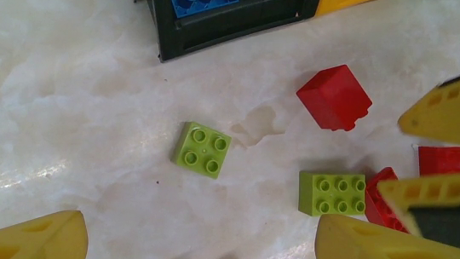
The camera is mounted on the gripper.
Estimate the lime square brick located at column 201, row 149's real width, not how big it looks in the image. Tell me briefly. Just about 3.4 cm.
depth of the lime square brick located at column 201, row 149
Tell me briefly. Close to 23.2 cm.
